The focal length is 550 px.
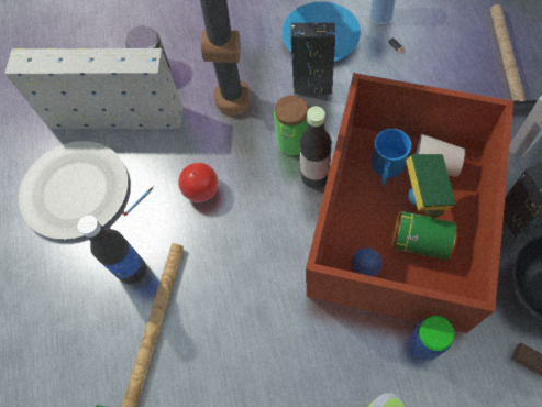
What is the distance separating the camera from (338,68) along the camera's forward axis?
1.256 meters

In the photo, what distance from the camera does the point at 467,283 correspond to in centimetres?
101.4

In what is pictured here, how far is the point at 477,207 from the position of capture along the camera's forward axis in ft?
3.483

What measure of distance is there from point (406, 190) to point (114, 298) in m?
0.610

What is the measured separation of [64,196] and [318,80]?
58.5 cm

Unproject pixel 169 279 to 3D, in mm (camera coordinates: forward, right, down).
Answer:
(1052, -190, 143)

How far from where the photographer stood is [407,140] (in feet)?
3.553

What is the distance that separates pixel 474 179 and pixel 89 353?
0.819 meters

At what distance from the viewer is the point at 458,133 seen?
1.109 metres

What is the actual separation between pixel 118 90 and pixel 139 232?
0.928ft

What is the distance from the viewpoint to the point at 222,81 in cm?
113.8

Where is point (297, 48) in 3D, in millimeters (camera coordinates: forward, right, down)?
(1096, 53, -309)

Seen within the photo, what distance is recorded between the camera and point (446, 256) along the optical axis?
39.55 inches

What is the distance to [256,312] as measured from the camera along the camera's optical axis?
1.037m

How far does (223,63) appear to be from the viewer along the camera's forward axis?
1.080 m

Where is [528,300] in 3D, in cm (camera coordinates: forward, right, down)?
(99.9, 47.4, 17.9)
